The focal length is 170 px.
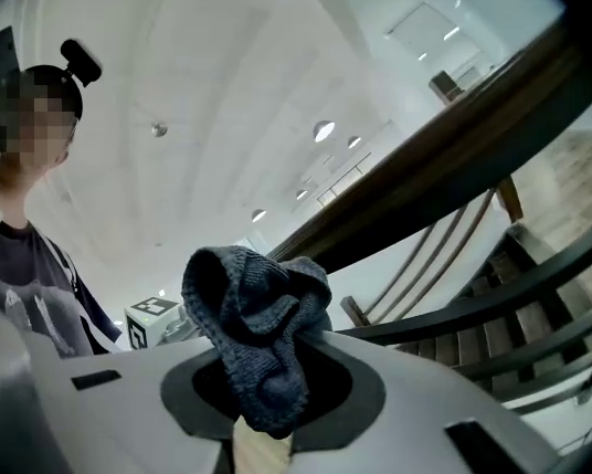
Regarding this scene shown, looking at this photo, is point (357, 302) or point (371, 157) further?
point (371, 157)

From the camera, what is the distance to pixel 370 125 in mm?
5021

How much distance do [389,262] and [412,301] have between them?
0.54 meters

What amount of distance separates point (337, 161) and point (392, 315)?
5.87 meters

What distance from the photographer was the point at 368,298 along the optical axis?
193.1cm

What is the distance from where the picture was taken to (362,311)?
80.70 inches

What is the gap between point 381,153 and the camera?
18.765 feet

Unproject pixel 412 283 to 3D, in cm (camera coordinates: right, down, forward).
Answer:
(121.6, 46.0, 152.5)

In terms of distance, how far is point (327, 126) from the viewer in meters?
2.88

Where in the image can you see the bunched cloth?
[255,312]

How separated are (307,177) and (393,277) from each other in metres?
5.23

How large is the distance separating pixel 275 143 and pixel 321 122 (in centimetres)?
130.9

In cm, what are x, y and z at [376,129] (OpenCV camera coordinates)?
(293.4, -388.3, 529.8)

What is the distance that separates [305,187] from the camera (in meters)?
6.67

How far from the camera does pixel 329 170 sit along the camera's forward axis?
255.84 inches

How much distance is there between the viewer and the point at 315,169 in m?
5.96

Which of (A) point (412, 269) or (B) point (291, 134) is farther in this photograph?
(B) point (291, 134)

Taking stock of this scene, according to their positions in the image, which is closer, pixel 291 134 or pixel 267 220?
pixel 291 134
